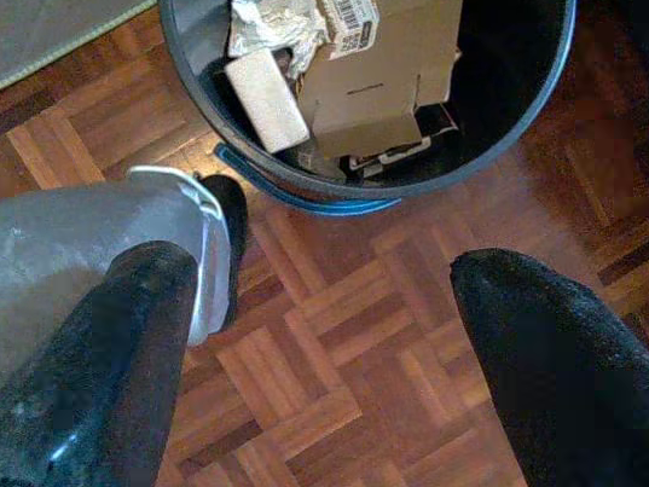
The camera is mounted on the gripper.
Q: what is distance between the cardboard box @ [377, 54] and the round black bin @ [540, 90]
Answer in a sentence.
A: It's about 156 mm.
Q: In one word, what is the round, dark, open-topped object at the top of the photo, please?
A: Bin
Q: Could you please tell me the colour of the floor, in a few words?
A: Reddish brown
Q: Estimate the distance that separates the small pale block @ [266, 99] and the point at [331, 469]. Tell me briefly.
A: Around 510 mm.
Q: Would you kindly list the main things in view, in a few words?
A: Bin, cardboard, crumpled paper, pale block, gripper fingers, wooden floor
